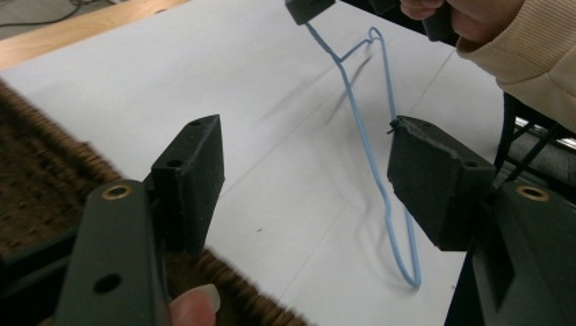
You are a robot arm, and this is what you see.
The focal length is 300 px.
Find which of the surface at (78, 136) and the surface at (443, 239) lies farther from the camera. the surface at (78, 136)
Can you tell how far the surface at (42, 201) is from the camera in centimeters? 23.4 centimeters
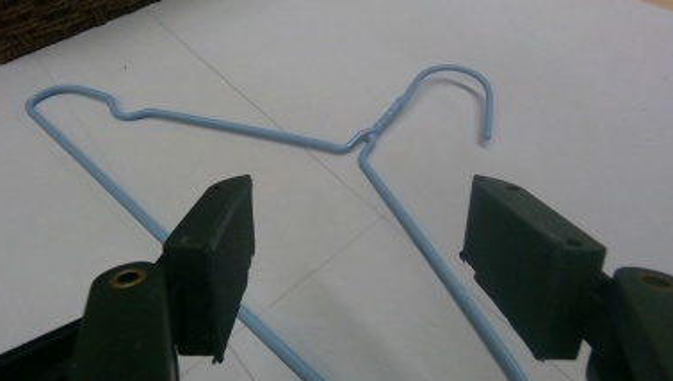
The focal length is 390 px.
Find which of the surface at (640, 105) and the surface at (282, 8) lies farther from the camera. the surface at (282, 8)
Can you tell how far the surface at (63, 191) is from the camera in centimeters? 21.0 centimeters
